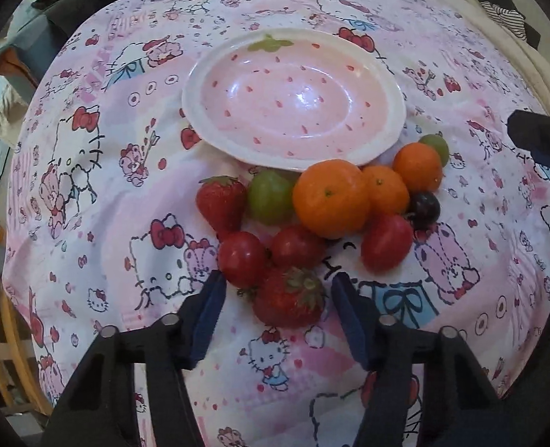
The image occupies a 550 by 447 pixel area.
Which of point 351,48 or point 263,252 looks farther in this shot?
point 351,48

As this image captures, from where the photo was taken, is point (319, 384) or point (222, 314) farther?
point (222, 314)

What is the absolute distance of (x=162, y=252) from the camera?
133 mm

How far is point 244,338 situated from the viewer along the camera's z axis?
0.120 m

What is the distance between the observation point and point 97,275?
0.400ft

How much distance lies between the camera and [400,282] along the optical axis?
119 millimetres

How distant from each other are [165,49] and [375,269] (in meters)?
0.304

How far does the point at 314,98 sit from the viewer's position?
0.614 ft

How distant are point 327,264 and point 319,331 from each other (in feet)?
0.139

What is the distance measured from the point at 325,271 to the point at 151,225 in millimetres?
116

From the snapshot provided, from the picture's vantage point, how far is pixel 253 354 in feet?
0.364

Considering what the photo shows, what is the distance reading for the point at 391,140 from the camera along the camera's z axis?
0.146 meters

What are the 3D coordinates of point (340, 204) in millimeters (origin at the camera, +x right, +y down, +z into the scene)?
(32, -9, 105)

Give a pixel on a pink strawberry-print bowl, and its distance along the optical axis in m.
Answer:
(392,94), 0.165 m

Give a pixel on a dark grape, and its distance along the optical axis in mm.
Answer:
(426,205), 126 mm

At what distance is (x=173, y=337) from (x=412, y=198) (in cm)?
15.6

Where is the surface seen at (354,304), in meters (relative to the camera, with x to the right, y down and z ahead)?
(0.032, 0.033, 0.083)

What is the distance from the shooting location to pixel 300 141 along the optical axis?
0.172 meters
